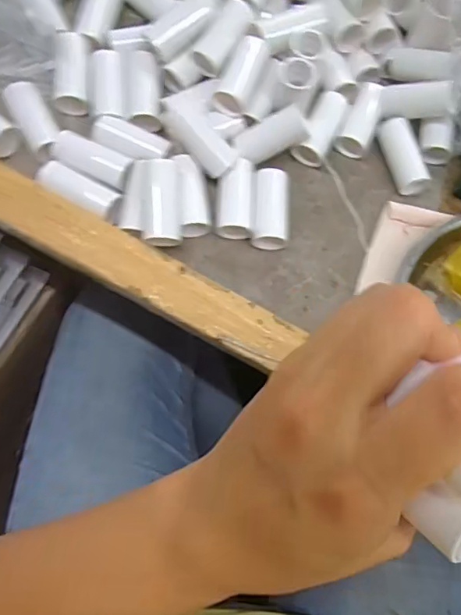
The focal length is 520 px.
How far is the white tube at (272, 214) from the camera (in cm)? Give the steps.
Endpoints: (275, 168), (269, 250)
Real size ~ 5.0 cm
Size in pixels = sqrt((275 - 269)**2 + (250 - 168)**2) = 82 px
Distance from the camera = focal length * real size / size in pixels = 520 * 5.0 / 82 = 31.7 cm
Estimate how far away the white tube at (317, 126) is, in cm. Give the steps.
Endpoints: (339, 94), (303, 164)
Real size ~ 5.1 cm
Size in pixels = sqrt((339 - 303)**2 + (164 - 94)**2) = 79 px
Distance from the camera = focal length * real size / size in pixels = 520 * 5.1 / 79 = 33.6 cm
